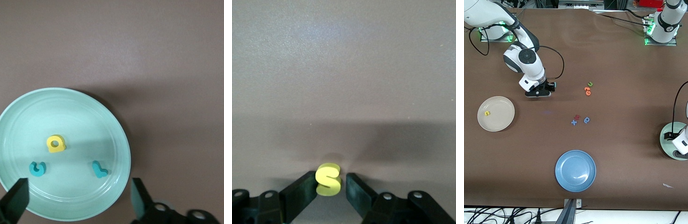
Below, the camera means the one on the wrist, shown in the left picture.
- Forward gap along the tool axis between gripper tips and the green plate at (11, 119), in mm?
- 96mm
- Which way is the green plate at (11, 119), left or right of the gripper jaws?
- left
